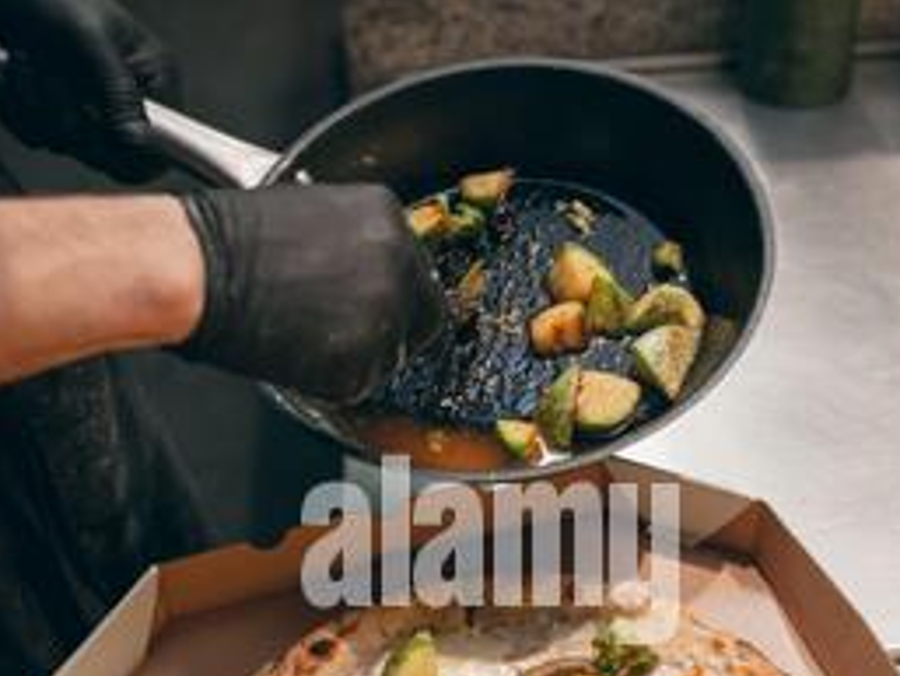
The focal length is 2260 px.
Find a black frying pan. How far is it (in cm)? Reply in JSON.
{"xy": [558, 152], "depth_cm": 126.6}
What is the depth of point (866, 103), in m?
1.52
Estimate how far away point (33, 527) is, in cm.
126.9
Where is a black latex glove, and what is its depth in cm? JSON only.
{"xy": [313, 288], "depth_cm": 104.8}
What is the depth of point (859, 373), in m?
1.30
